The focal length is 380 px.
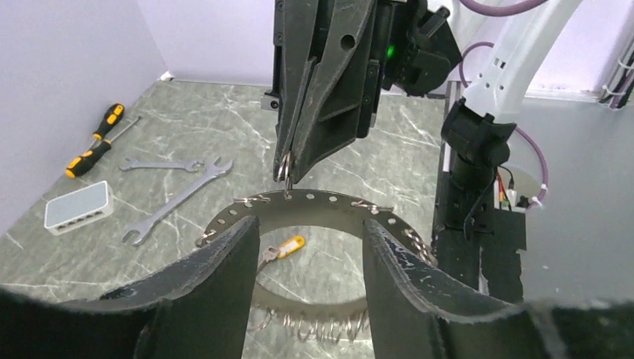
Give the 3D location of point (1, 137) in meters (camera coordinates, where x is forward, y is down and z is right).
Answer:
(0.639, -0.070, -0.530)

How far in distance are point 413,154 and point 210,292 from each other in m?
0.619

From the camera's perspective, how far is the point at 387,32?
23.1 cm

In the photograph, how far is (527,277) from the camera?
1.586ft

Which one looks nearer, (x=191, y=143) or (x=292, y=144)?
(x=292, y=144)

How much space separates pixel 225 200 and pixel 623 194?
2.054 feet

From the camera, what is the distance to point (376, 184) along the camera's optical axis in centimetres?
63.0

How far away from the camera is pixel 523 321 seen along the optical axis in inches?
1.40

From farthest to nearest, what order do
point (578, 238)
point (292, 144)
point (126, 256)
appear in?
point (126, 256) > point (578, 238) > point (292, 144)

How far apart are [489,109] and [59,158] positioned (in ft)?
2.538

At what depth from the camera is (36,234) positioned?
0.647 meters

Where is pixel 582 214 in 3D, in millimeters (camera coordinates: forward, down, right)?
(538, 51, 390)

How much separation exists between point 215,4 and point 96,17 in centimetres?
24.2

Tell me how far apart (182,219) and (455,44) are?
0.494m

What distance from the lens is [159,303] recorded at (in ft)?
0.220

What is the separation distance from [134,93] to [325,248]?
64.4 cm

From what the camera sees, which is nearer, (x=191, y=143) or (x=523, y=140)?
(x=523, y=140)

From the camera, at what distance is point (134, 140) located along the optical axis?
795mm

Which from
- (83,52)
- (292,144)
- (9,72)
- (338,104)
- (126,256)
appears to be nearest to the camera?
(292,144)

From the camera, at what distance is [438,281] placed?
0.083 meters

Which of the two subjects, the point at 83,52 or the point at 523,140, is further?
the point at 83,52

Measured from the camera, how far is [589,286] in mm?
466

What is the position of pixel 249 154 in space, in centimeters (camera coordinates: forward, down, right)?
(72.0, -4.8, -12.8)
